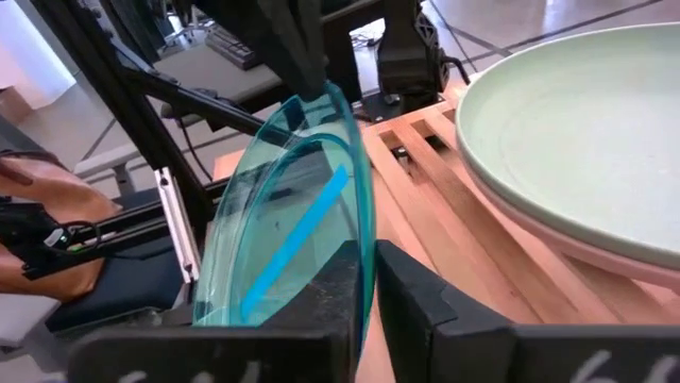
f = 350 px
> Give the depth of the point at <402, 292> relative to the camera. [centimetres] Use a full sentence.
The point at <402, 292> has a depth from the camera of 7.8 centimetres.
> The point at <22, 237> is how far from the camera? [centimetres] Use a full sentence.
Relative to the camera, the point at <22, 237> sits at a depth of 47.6 centimetres.
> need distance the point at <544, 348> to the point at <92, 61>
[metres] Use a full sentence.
The distance from the point at <544, 348> to the point at <92, 61> is 0.457 metres.
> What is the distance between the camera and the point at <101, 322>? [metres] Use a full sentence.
The distance from the camera to the point at <101, 322> is 0.834 metres.
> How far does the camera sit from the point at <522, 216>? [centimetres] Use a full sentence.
The camera is separated from the point at <522, 216> by 14.3 centimetres.
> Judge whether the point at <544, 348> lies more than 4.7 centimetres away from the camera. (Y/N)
N
